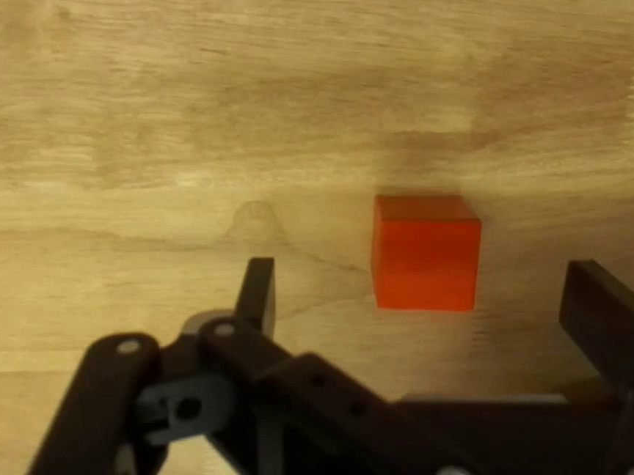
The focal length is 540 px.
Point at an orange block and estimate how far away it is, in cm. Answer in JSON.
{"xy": [428, 266], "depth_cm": 17.6}
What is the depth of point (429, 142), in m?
0.20
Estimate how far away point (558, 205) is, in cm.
20.1
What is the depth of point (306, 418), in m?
0.09
